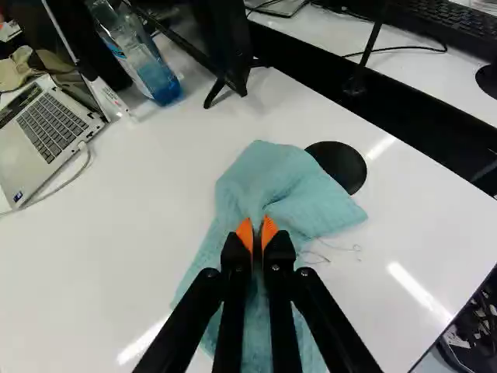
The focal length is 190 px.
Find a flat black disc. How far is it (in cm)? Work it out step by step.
Position in the image: (339, 166)
Opposite edges: (320, 141), (364, 183)
Size in pixels = √((364 - 320)² + (183 - 141)²) = 61 px
Physical size ≈ 8.2 cm
Depth = focal length × physical size / size in pixels = 190 × 8.2 / 61 = 25.5 cm
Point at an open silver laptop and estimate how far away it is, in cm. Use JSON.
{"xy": [50, 128], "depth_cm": 38.7}
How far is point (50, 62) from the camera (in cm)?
37.7
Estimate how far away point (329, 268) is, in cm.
19.7
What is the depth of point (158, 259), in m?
0.234
